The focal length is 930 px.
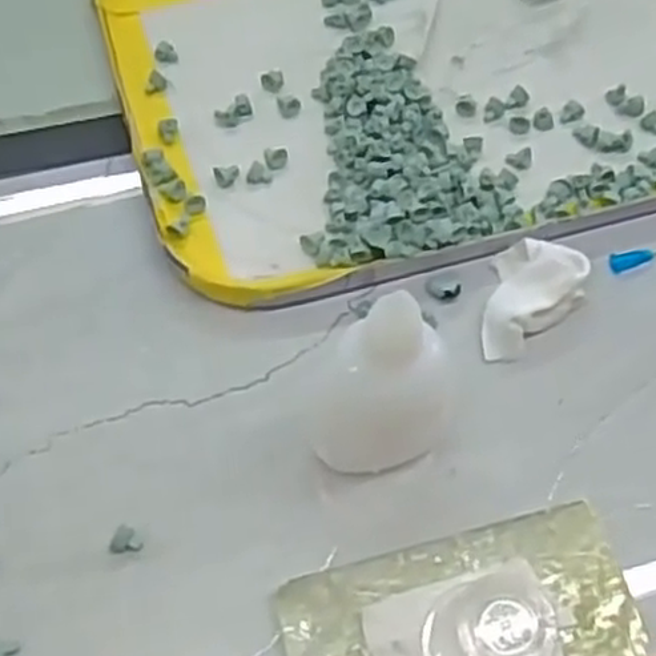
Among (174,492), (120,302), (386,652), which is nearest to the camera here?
(386,652)

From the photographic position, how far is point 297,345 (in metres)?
0.33

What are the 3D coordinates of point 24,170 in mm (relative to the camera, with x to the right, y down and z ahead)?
(-119, -62, 366)

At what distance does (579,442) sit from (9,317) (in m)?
0.20

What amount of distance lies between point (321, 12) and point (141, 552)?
0.784 feet

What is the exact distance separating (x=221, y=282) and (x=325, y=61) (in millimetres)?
117

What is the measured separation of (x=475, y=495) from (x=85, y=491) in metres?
0.13

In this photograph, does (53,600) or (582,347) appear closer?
(53,600)

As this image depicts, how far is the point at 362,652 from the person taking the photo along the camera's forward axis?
279 mm

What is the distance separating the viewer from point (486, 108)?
376mm

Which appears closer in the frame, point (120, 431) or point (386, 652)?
point (386, 652)

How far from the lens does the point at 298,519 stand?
30.0cm

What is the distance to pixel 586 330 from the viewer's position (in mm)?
335

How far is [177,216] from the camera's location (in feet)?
1.14

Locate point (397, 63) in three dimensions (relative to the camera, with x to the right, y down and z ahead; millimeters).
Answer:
(29, -110, 381)

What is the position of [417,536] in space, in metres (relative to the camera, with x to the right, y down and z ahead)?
(0.028, 0.066, 0.297)

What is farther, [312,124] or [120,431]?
[312,124]

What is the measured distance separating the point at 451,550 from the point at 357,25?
0.742 ft

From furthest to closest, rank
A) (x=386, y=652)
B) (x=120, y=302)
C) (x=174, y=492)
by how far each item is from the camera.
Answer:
1. (x=120, y=302)
2. (x=174, y=492)
3. (x=386, y=652)

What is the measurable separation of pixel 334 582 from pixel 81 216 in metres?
0.17

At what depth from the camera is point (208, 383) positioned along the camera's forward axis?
32.5 cm

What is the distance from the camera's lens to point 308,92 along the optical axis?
0.38 meters

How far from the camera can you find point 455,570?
29.0 centimetres
